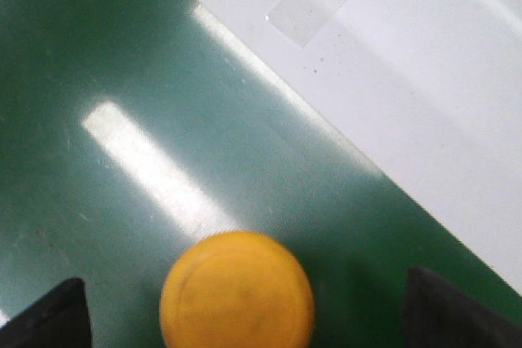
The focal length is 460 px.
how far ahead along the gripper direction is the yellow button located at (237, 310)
0.6 cm from the fingertips.

